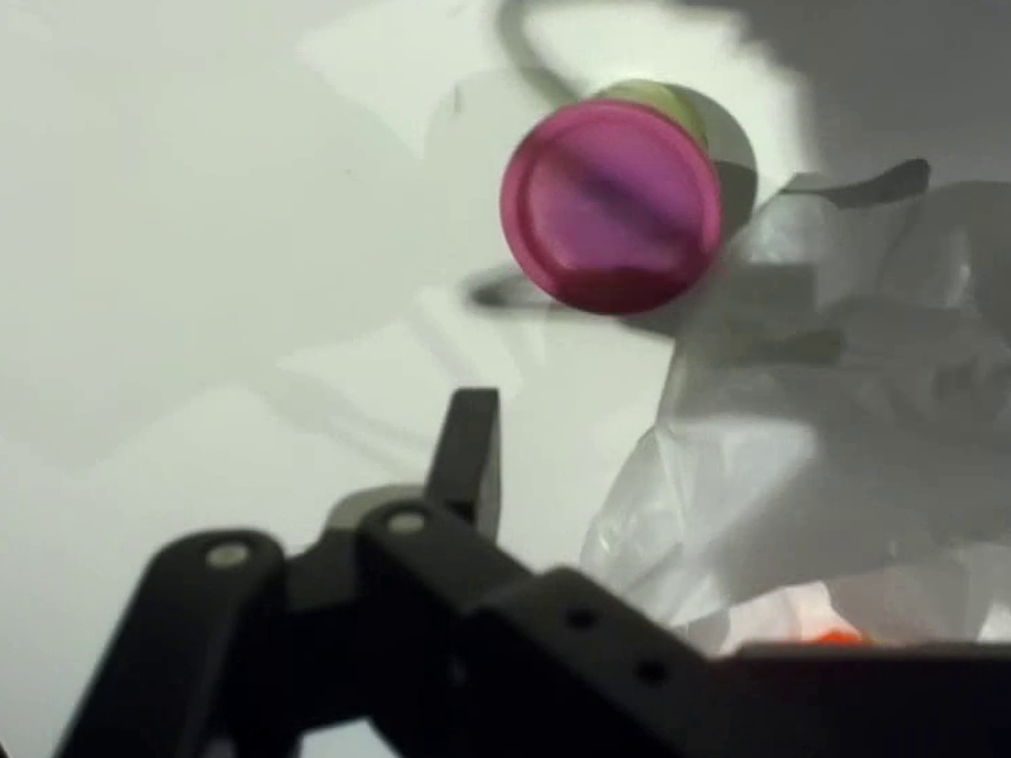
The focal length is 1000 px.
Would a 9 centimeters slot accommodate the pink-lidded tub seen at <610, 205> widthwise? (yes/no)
yes
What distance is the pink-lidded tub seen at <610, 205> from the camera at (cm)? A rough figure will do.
23 centimeters
